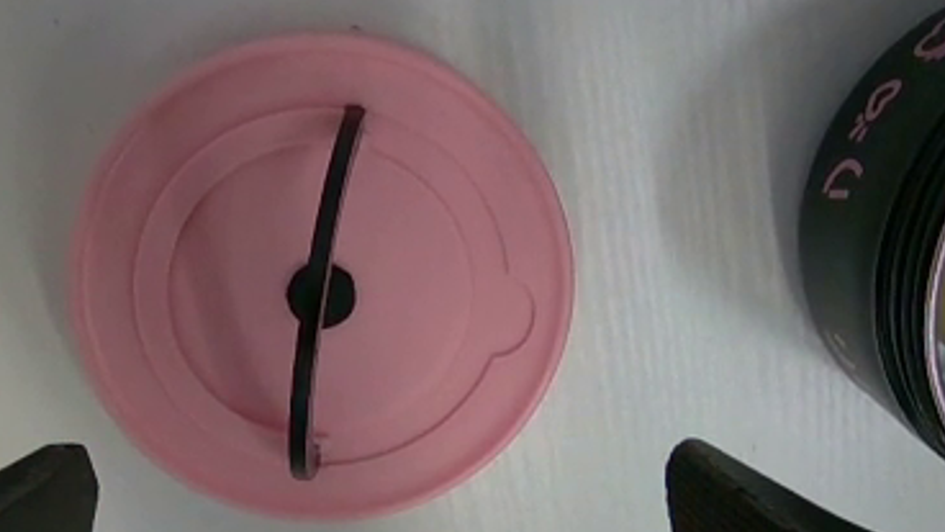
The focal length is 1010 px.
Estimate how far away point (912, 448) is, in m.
0.279
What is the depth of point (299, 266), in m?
0.241
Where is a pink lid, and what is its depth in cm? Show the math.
Location: (201, 219)
Edge pixels: (75, 277), (571, 277)
Apparent size = 571 - 75 = 496 px
Actual size ~ 11.8 cm
Distance = focal length * actual size / apparent size = 1010 * 11.8 / 496 = 24.0 cm
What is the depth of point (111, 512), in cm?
27.9
